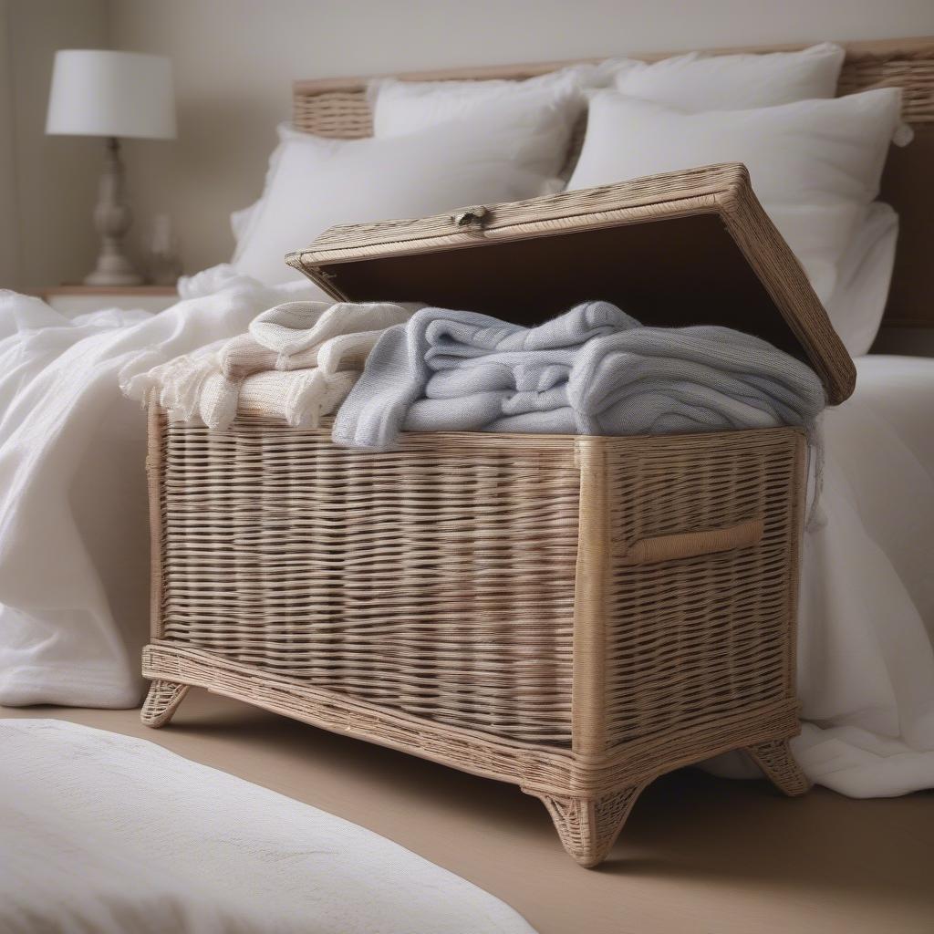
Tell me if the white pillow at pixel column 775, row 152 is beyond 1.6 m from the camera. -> yes
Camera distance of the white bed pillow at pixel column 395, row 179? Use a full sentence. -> The distance from the camera to the white bed pillow at pixel column 395, row 179 comes out to 3.75 m.
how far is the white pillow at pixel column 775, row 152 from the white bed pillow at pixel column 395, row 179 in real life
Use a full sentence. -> The distance separating the white bed pillow at pixel column 395, row 179 and the white pillow at pixel column 775, row 152 is roughly 0.78 m.
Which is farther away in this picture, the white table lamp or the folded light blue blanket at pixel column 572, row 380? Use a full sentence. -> Of the white table lamp and the folded light blue blanket at pixel column 572, row 380, the more remote from the camera is the white table lamp.
